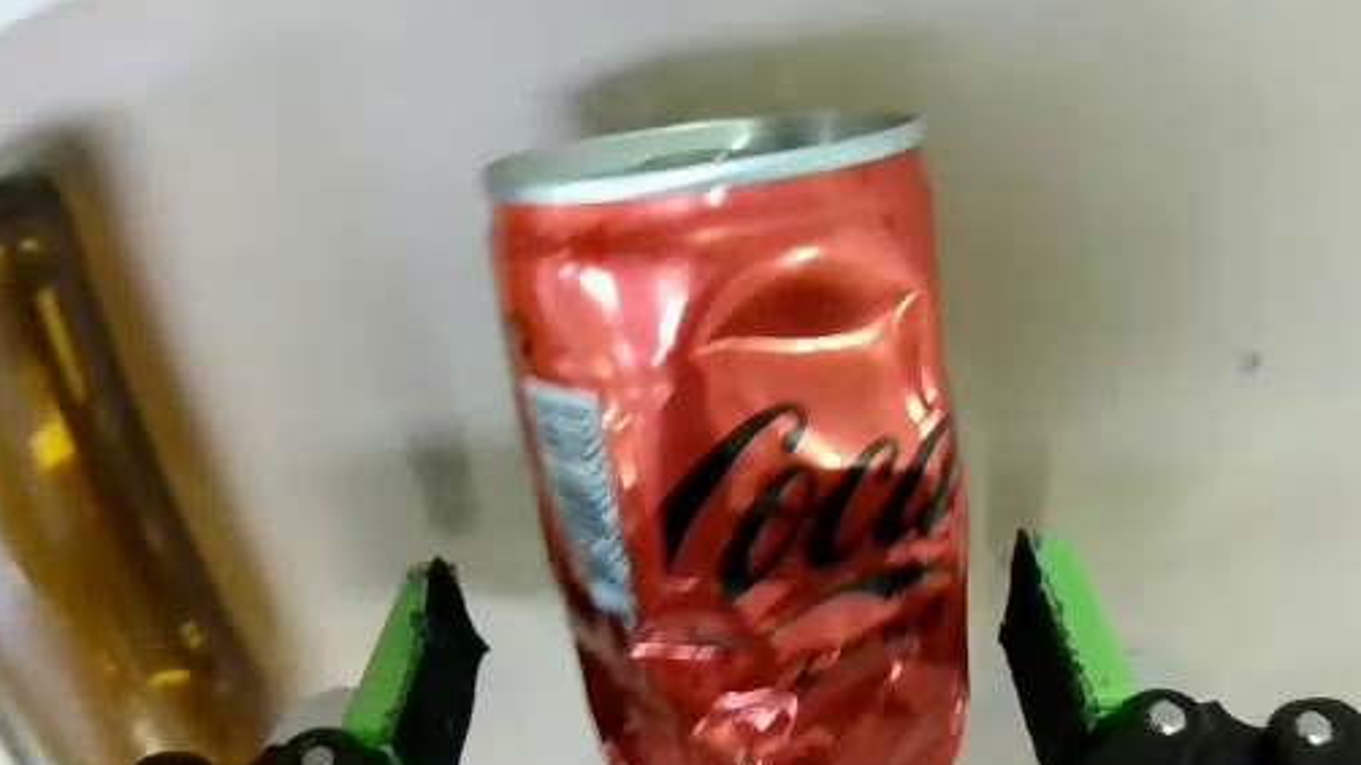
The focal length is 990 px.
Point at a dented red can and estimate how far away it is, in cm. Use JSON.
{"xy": [738, 568], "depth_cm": 10.2}
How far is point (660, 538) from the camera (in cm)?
10.2
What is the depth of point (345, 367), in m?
0.148
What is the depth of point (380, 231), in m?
0.141
